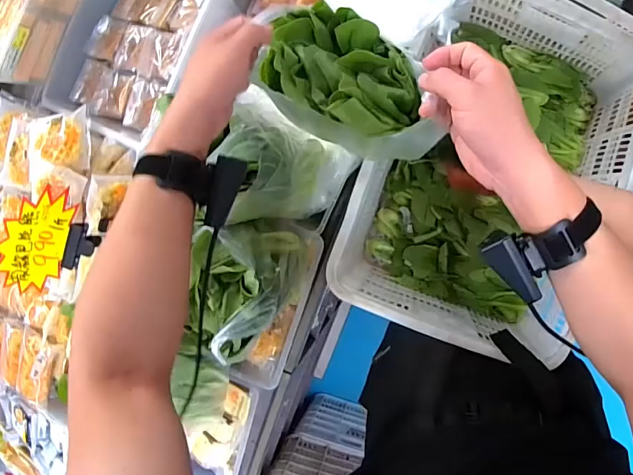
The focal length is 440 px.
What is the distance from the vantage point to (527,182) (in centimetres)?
32.1

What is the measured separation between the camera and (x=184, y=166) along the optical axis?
0.390 meters

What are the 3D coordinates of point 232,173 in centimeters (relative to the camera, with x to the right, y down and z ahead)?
(-8.4, -6.2, 42.8)

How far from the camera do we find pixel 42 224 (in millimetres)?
452

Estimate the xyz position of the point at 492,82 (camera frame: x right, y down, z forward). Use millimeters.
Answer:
(141, -129, 325)

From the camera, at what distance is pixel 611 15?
0.545 meters

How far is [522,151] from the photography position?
31.7cm

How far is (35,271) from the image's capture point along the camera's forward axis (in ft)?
1.571

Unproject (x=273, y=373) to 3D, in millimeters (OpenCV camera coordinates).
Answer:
(-85, 248, 781)

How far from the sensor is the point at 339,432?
143.7 centimetres

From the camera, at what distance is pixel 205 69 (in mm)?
391

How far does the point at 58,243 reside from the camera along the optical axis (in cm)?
48.6
